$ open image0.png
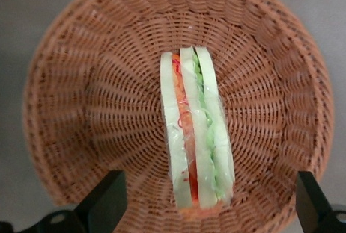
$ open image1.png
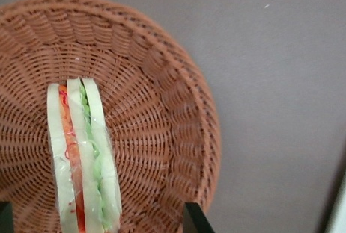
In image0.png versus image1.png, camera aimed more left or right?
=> Left.
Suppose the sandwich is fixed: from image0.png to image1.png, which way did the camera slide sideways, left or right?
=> Right.
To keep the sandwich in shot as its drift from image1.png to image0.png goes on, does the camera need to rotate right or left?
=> Right.
